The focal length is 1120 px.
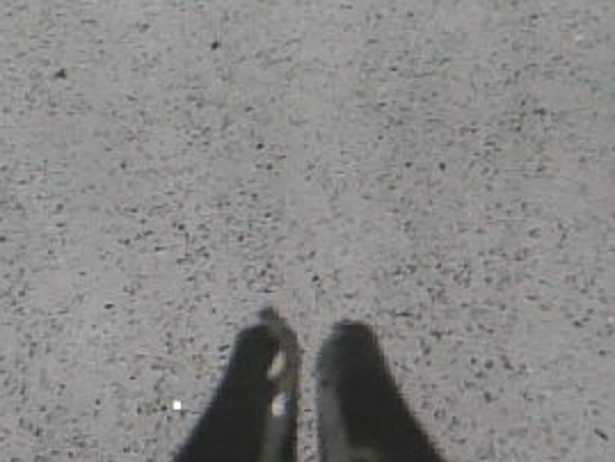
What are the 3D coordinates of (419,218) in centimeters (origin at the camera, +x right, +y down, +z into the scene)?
(3.7, -0.4, 36.8)

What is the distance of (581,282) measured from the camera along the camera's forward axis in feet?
1.144

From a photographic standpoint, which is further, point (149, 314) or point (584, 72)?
point (584, 72)

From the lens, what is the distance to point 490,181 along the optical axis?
376mm

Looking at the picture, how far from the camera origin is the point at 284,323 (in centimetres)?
34.5

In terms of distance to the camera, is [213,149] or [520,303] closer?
[520,303]

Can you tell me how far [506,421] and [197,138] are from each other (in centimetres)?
14.8

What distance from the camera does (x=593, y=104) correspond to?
1.294ft

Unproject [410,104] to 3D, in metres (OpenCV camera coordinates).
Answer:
(0.037, -0.046, 0.401)

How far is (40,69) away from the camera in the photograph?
16.76 inches

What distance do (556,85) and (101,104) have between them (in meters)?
0.167

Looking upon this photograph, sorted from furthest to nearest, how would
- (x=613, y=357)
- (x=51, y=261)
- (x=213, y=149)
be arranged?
1. (x=213, y=149)
2. (x=51, y=261)
3. (x=613, y=357)

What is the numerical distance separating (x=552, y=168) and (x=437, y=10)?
89 mm

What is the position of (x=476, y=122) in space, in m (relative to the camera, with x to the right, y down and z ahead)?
(0.060, -0.038, 0.393)

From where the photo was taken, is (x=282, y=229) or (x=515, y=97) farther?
(x=515, y=97)

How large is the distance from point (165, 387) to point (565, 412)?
114mm

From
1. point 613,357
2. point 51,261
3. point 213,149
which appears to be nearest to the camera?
point 613,357

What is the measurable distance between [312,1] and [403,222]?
118mm

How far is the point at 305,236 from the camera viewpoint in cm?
36.6

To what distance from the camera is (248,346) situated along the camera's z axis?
0.107m

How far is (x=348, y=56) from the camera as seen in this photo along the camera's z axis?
418 mm

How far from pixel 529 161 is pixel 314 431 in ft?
0.968

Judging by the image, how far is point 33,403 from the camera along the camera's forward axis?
1.100 feet
